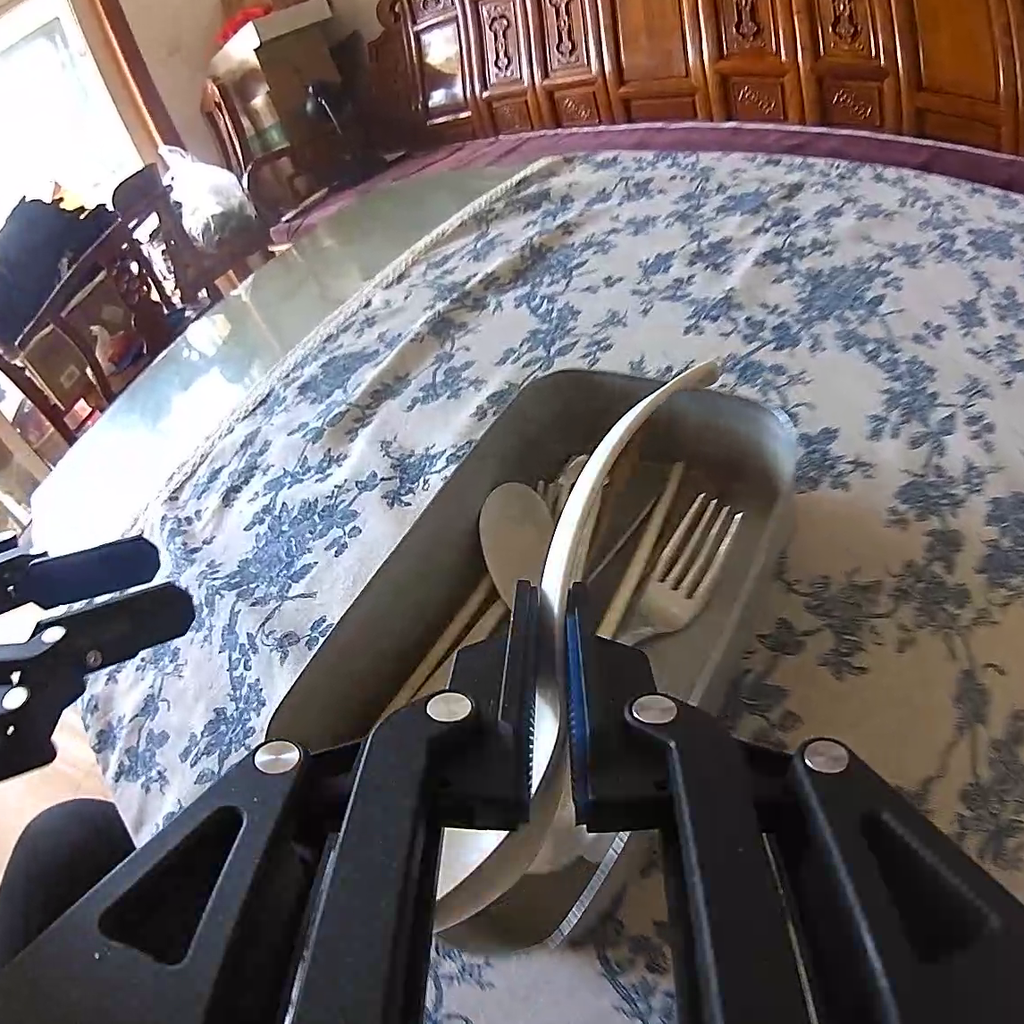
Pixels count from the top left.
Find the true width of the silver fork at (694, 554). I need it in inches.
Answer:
1.0 in
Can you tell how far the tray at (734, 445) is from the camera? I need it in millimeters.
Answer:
219 mm
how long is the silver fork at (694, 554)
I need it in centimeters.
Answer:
5.9 cm
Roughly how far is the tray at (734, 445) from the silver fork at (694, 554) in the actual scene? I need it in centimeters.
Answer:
4.8 cm
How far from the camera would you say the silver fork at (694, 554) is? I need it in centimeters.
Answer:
21.5 cm
